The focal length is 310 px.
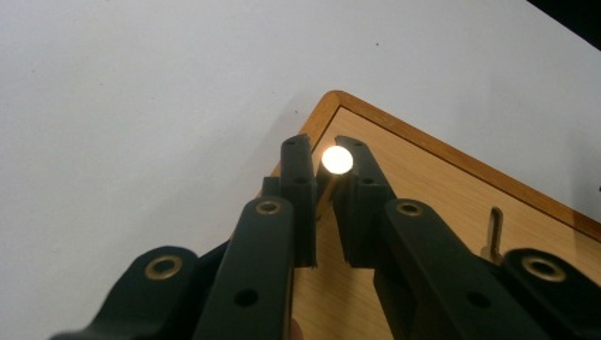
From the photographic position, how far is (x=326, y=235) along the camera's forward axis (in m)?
0.10

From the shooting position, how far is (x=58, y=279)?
98mm

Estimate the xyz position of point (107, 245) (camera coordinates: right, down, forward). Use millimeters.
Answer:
(-67, 26, 106)

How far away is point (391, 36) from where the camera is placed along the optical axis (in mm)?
208

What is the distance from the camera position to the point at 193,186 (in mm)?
124

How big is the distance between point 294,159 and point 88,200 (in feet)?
0.26

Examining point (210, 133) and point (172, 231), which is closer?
point (172, 231)

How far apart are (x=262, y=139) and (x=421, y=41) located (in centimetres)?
14.8

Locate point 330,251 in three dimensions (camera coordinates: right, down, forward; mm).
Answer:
(9, 25, 95)

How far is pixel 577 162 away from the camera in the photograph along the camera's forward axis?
0.22 m

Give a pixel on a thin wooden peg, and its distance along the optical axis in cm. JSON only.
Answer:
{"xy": [338, 160], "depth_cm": 9.1}

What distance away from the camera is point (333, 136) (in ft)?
0.39

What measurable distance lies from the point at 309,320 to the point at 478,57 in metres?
0.23

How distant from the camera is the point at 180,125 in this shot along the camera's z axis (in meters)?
0.13

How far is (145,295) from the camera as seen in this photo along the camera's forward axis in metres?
0.05

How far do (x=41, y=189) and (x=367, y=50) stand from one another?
0.586ft

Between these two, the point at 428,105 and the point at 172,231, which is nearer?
the point at 172,231

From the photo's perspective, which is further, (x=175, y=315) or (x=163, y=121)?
(x=163, y=121)
